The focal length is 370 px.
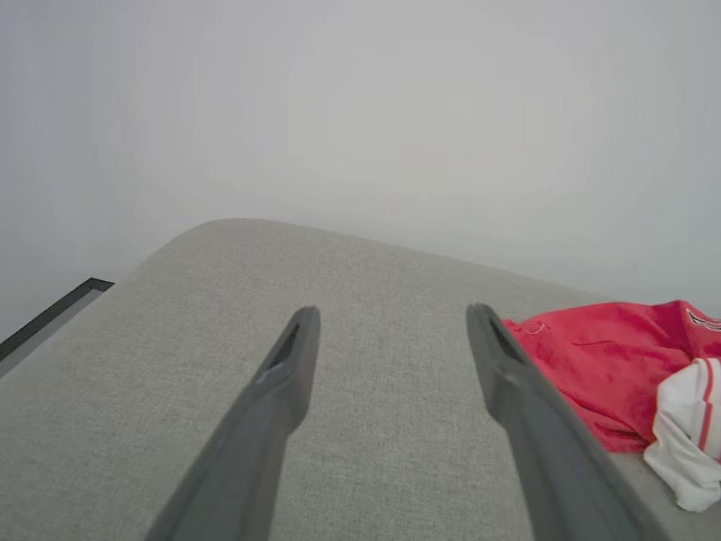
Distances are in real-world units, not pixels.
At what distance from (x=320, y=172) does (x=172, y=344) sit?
1.178 feet

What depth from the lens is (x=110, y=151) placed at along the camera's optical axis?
24.14 inches

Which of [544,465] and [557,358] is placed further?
[557,358]

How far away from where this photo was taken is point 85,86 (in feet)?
1.841

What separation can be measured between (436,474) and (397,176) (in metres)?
0.436

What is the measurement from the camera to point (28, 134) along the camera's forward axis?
0.592 m

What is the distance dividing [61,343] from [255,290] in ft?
0.499

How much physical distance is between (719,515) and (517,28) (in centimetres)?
53.0

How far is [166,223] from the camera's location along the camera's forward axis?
67.3 cm

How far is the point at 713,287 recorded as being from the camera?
23.10 inches

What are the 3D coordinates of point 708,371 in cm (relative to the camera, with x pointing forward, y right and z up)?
(24.4, 25.8, -7.6)

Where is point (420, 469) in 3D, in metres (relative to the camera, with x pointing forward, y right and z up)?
(0.231, 0.038, -0.126)

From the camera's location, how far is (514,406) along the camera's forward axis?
0.070 metres

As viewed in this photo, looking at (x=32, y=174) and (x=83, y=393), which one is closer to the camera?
(x=83, y=393)

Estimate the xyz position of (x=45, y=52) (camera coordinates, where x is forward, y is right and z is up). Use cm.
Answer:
(54.1, -45.8, 31.7)

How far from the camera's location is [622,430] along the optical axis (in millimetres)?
254

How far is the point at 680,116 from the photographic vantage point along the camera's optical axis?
46.3cm

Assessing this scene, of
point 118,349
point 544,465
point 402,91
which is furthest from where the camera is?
point 402,91

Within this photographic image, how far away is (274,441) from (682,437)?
0.936 feet

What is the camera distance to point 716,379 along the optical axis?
23.7 centimetres

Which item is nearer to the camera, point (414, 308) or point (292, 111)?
point (414, 308)

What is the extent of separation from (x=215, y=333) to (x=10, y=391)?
0.134m

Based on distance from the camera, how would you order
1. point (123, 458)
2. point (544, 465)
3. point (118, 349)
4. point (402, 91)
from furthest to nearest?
1. point (402, 91)
2. point (118, 349)
3. point (123, 458)
4. point (544, 465)
